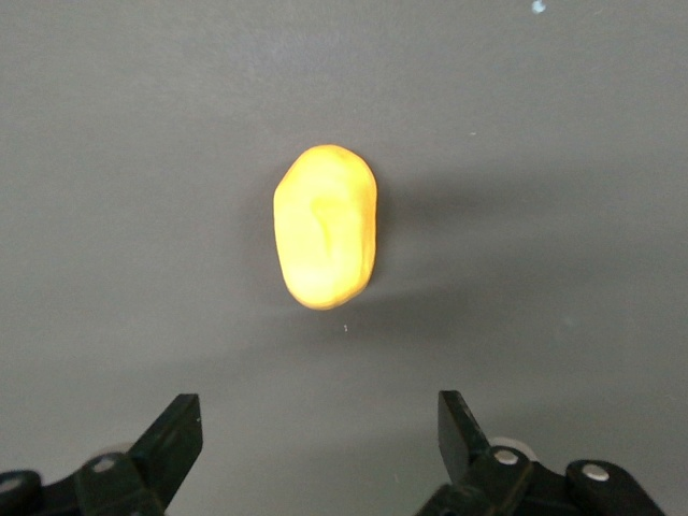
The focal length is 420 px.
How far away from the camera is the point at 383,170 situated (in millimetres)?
259

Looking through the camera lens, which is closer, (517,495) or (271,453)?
(517,495)

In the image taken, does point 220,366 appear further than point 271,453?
No

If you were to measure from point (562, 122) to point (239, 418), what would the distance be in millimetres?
302

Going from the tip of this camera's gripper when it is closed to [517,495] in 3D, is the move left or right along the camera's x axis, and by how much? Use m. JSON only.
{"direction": "right", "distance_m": 0.049}

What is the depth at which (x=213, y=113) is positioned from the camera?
9.70 inches

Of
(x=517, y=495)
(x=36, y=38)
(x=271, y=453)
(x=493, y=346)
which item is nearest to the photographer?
(x=517, y=495)

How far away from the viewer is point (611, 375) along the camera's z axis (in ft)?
1.016

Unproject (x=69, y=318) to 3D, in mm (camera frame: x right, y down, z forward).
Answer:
(-193, 39, 287)

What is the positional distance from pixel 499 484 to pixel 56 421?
0.344 metres

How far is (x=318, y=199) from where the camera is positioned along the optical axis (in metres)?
0.217

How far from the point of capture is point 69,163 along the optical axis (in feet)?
0.833

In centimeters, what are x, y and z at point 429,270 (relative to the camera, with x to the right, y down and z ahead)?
(5.5, 0.5, 28.1)

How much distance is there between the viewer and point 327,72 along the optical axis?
0.789 ft

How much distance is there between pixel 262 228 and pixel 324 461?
194 mm

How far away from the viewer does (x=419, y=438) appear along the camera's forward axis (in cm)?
32.5

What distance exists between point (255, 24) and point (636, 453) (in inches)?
16.43

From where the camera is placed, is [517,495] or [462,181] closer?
[517,495]

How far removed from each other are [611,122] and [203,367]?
0.314 m

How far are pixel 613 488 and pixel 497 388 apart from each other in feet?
0.756

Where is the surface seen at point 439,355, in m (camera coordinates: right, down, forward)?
(0.066, 0.067, 0.301)

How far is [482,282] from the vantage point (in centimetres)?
28.4

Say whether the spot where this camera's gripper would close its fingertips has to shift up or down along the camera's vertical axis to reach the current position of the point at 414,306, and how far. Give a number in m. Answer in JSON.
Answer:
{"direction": "up", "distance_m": 0.032}

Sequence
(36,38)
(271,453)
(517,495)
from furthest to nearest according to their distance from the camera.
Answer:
(271,453), (36,38), (517,495)

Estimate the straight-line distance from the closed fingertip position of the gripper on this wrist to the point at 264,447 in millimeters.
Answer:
189

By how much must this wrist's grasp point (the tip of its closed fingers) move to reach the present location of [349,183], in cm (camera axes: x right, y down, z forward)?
(1.2, -10.4, 5.7)

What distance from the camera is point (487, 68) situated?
24.1 cm
